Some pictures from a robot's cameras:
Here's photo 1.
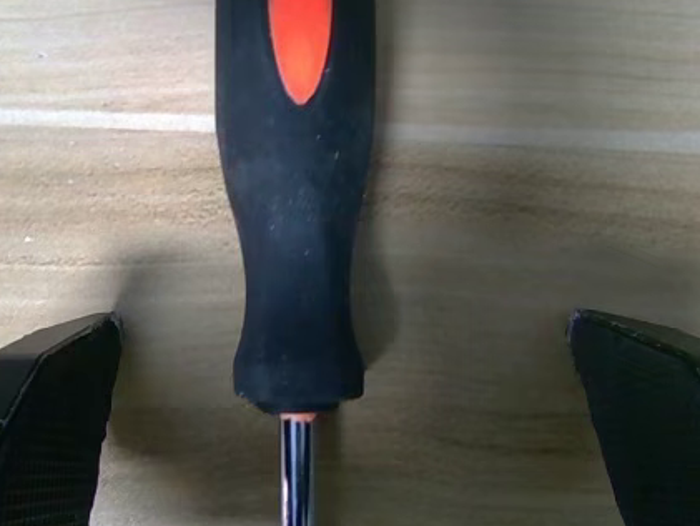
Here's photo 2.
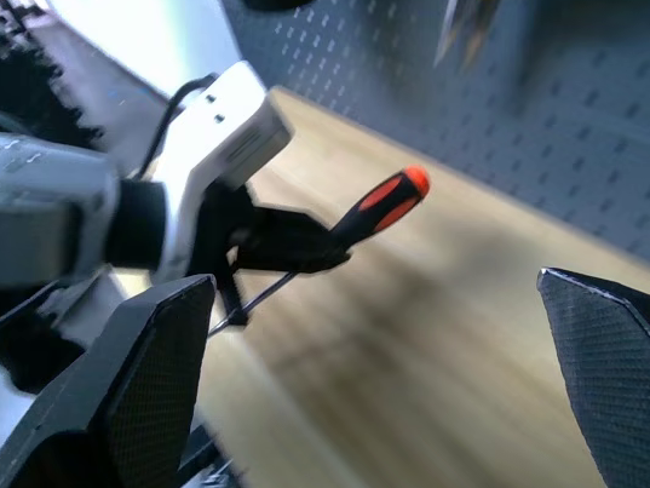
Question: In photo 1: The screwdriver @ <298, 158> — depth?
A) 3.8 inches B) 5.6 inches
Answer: A)

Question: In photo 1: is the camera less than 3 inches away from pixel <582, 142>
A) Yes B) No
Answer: B)

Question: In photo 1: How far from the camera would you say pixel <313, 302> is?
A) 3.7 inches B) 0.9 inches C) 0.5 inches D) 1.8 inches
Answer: A)

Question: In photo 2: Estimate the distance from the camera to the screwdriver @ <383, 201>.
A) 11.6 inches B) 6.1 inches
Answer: A)

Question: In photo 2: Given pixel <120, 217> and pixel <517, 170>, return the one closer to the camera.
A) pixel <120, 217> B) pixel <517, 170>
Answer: A)

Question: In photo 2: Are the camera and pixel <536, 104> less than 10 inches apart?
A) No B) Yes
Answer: A)

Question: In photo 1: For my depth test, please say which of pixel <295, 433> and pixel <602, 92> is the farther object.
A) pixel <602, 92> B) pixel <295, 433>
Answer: A)

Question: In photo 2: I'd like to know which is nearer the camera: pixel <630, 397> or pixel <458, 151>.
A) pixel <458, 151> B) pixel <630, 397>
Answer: B)

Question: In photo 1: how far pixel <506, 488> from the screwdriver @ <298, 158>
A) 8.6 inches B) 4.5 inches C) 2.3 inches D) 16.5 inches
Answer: C)

